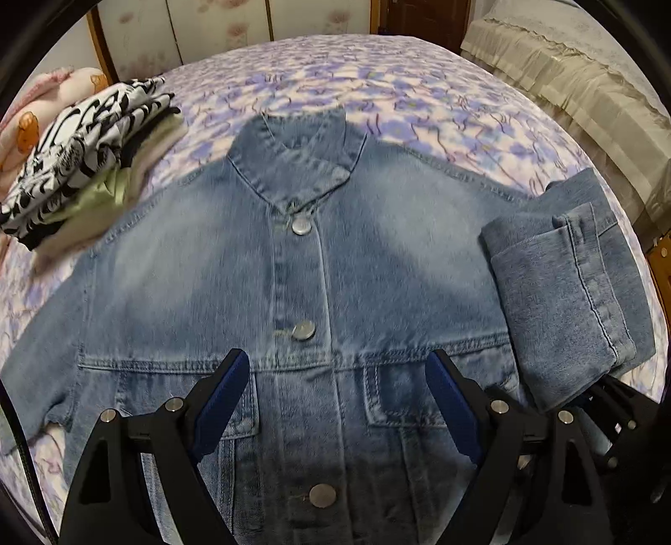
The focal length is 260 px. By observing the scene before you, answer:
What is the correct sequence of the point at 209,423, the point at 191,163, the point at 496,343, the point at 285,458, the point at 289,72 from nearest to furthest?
the point at 209,423 < the point at 285,458 < the point at 496,343 < the point at 191,163 < the point at 289,72

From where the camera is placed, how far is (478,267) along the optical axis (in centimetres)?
19.4

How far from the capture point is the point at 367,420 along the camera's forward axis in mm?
146

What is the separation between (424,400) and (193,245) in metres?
0.23

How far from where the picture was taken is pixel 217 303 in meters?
0.18

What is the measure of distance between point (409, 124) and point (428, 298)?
0.829ft

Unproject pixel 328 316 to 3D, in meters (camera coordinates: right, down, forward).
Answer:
(-0.004, 0.022, 0.180)

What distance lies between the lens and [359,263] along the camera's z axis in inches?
7.83

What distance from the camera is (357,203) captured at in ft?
0.74

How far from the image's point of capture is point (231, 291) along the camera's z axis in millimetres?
190

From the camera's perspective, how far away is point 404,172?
24.5cm

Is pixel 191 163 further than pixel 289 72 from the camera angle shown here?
No

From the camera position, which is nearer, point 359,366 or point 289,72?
point 359,366

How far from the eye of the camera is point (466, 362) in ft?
0.53

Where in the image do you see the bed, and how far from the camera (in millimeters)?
(420, 84), 386 millimeters

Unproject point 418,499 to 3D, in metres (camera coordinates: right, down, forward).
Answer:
(0.055, 0.138, 0.117)

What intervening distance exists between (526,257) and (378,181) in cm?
15.5

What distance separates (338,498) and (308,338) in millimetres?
111
